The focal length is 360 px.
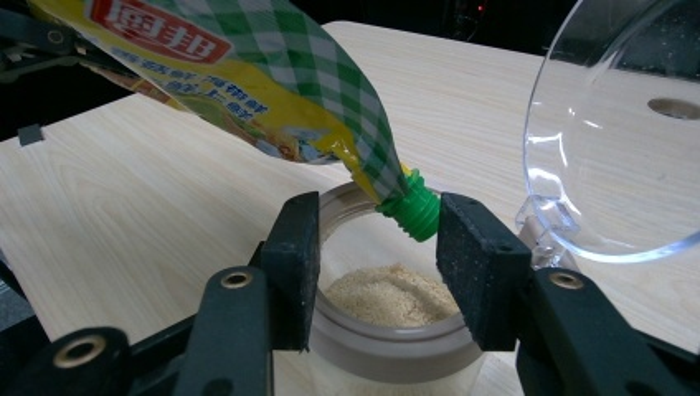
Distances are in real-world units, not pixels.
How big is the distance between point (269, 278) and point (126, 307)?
20.0 cm

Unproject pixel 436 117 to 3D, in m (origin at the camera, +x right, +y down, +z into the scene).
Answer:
(0.092, -0.085, 0.381)

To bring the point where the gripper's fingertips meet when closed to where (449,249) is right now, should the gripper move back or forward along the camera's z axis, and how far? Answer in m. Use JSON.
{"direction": "back", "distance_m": 0.022}

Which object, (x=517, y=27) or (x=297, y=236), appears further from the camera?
(x=517, y=27)

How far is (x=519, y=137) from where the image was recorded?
344 millimetres

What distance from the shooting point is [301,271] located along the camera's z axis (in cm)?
7.1

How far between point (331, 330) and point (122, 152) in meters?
0.35

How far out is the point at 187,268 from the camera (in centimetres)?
24.2

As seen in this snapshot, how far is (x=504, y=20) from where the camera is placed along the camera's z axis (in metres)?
1.69

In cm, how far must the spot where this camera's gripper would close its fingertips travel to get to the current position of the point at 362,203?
3.4

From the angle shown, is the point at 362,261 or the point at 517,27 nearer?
the point at 362,261

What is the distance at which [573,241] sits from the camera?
3.89 inches

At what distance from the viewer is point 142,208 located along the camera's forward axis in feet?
0.96

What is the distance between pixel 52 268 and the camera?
24.9cm

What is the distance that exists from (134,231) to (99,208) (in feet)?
0.17

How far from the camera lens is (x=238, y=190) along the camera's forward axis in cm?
30.4

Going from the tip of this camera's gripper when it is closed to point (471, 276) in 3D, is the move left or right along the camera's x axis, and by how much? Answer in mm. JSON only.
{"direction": "right", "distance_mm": 17}

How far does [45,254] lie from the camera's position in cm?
25.9

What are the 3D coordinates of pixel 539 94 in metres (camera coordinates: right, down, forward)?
(0.065, -0.035, 0.122)

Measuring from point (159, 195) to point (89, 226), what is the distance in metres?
0.05

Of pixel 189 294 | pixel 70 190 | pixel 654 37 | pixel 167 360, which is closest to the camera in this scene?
pixel 167 360

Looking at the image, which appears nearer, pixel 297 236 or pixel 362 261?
pixel 297 236

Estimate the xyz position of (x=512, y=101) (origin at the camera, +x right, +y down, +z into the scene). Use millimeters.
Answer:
(184, -109, 403)

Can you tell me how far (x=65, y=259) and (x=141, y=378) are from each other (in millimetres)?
257

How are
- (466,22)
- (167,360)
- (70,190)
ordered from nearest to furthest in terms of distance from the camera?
1. (167,360)
2. (70,190)
3. (466,22)

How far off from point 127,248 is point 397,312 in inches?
8.38

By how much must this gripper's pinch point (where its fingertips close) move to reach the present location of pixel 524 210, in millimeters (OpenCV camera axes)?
(51, -2, 10)
